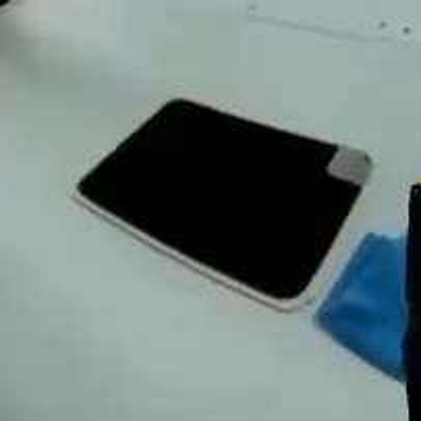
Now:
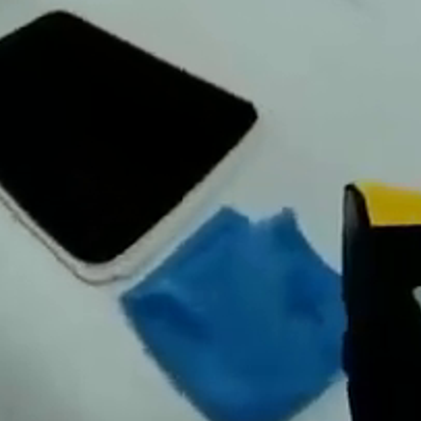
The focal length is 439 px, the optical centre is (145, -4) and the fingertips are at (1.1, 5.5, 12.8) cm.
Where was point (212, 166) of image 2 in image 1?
[351, 205]
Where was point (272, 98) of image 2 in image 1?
[376, 144]
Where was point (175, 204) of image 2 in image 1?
[333, 238]
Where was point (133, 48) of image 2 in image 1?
[251, 123]
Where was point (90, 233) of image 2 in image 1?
[277, 276]
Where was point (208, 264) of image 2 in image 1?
[370, 275]
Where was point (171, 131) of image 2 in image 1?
[309, 186]
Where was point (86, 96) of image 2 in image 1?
[230, 170]
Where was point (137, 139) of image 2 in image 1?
[286, 197]
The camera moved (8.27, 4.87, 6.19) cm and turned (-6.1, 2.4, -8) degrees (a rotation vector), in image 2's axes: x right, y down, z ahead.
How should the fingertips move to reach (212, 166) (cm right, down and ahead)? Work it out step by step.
Match in image 1: (351, 205)
Lens distortion: too large to triangulate
Depth ≈ 24.7 cm
Right of the camera ≈ 4.0 cm
Down from the camera ≈ 10.3 cm
Offset = (right, down, depth) − fingertips = (4.0, 10.3, 24.7) − (1.1, 5.5, 12.8) = (2.9, 4.8, 11.9) cm
Between the fingers? no
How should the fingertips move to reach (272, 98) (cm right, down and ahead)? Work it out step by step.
Match in image 1: (376, 144)
Lens distortion: too large to triangulate
Depth ≈ 30.3 cm
Right of the camera ≈ 9.2 cm
Down from the camera ≈ 7.4 cm
Offset = (right, down, depth) − fingertips = (9.2, 7.4, 30.3) − (1.1, 5.5, 12.8) = (8.1, 1.9, 17.5) cm
Between the fingers? no
